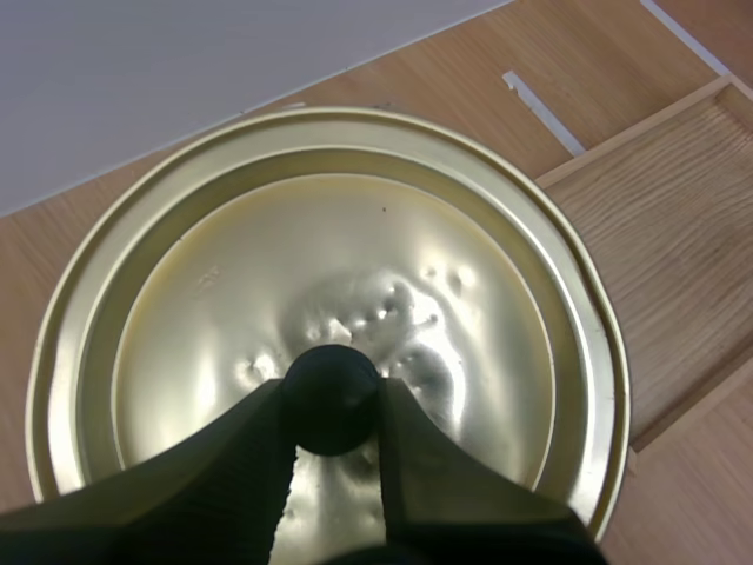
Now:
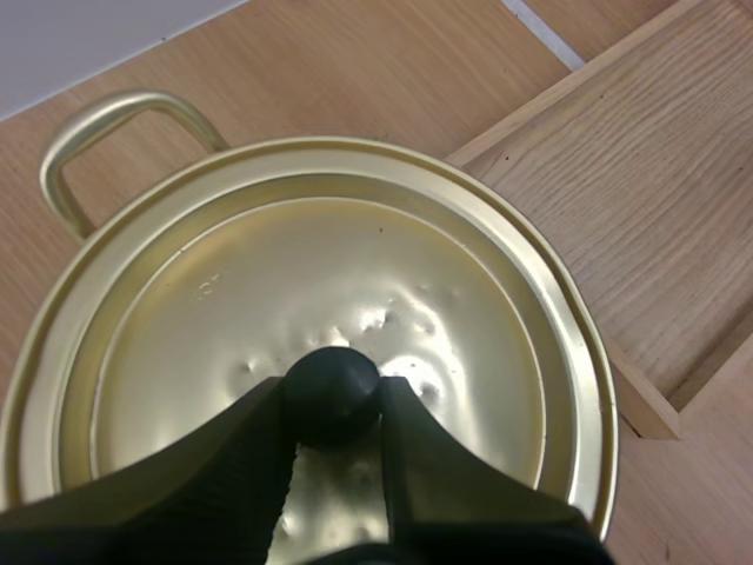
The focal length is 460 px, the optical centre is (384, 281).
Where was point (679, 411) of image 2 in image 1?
[637, 453]
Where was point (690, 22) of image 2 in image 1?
[679, 124]
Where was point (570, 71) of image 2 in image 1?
[572, 156]
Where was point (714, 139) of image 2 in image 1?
[695, 223]
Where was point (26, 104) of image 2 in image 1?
[136, 155]
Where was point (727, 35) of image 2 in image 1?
[712, 137]
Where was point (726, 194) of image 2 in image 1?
[702, 271]
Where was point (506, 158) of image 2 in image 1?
hidden
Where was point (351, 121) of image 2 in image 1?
hidden
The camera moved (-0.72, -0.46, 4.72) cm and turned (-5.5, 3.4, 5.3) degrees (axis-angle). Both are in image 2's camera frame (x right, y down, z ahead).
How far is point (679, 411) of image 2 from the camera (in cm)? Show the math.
Match in image 1: (637, 453)
Lens distortion: small
Corrected for the turn = (637, 453) rotated by (5.5, -3.4, -5.3) degrees = (608, 379)
Disparity in x = 608 − 679 = -71 px
Pixels from centre = 608 − 384 = 224 px
Depth = (focal length × move right − pixels from centre × move ahead) ÷ disparity = (460 × (-0.72) − 224 × 4.72) ÷ (-71) = (-331.2 − 1057.28) ÷ (-71) = -1388.48 ÷ (-71) = 19.6 cm
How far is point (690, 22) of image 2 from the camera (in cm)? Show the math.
Match in image 1: (679, 124)
Lens distortion: small
Corrected for the turn = (679, 124) rotated by (5.5, -3.4, -5.3) degrees = (635, 54)
Disparity in x = 635 − 690 = -55 px
Pixels from centre = 635 − 384 = 251 px
Depth = (focal length × move right − pixels from centre × move ahead) ÷ disparity = (460 × (-0.72) − 251 × 4.72) ÷ (-55) = (-331.2 − 1184.72) ÷ (-55) = -1515.92 ÷ (-55) = 27.6 cm
